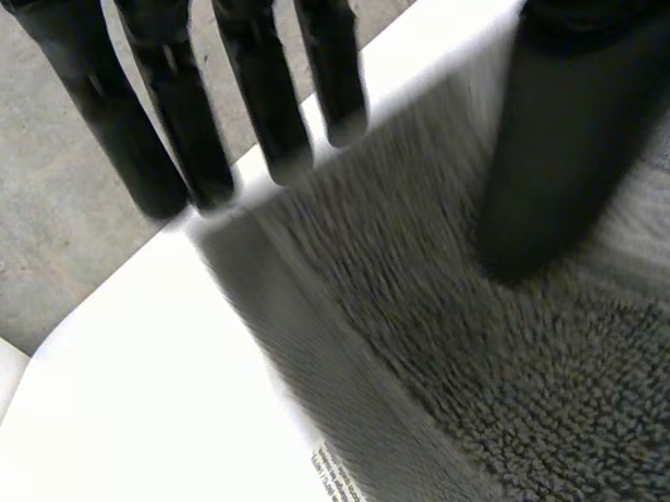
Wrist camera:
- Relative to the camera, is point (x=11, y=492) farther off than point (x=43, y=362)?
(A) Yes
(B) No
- (B) No
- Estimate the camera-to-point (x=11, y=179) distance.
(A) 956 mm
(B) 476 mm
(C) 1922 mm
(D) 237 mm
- (B) 476 mm
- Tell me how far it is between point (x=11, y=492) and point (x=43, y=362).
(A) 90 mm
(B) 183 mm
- (B) 183 mm
